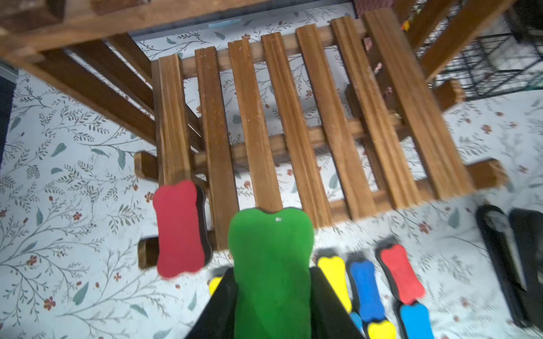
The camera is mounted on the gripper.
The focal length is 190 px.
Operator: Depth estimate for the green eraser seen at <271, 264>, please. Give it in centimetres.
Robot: Measured from the camera, the green eraser seen at <271, 264> is 8.4 centimetres away.
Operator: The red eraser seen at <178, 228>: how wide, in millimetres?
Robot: The width across the red eraser seen at <178, 228> works out to 37 millimetres.
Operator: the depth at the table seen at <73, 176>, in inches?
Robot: From the viewpoint of this photo, the table seen at <73, 176> is 13.7 inches away.
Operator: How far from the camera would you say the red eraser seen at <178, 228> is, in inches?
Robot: The camera sees the red eraser seen at <178, 228> at a depth of 5.9 inches.
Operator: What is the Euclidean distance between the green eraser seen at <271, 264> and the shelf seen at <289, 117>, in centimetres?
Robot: The real-world distance between the green eraser seen at <271, 264> and the shelf seen at <289, 117> is approximately 14.2 centimetres.
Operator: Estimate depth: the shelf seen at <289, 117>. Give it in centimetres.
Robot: Seen from the camera, the shelf seen at <289, 117> lies at a depth of 19.4 centimetres.
